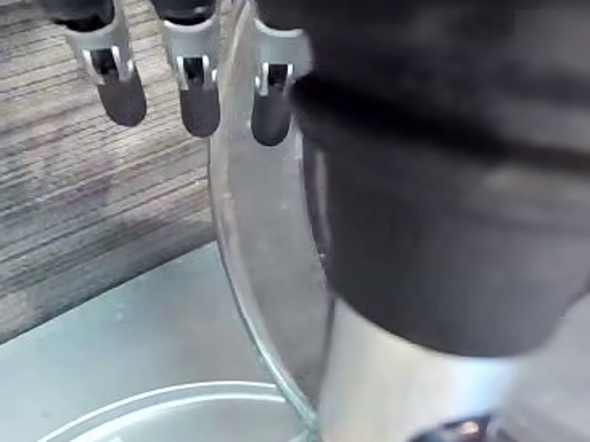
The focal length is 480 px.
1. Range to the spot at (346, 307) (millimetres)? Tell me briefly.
The spot at (346, 307) has a depth from the camera of 80 millimetres.
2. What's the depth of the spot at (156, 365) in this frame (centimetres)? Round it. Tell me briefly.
The spot at (156, 365) appears at a camera distance of 44 centimetres.
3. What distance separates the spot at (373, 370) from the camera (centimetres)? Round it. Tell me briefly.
From where the picture was taken, the spot at (373, 370) is about 8 centimetres away.
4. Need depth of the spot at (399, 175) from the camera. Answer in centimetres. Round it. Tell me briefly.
In this image, the depth of the spot at (399, 175) is roughly 7 centimetres.
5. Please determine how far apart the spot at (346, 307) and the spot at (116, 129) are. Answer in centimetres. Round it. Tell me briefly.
Between the spot at (346, 307) and the spot at (116, 129), the distance is 46 centimetres.
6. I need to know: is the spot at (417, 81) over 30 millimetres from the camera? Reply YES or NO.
YES
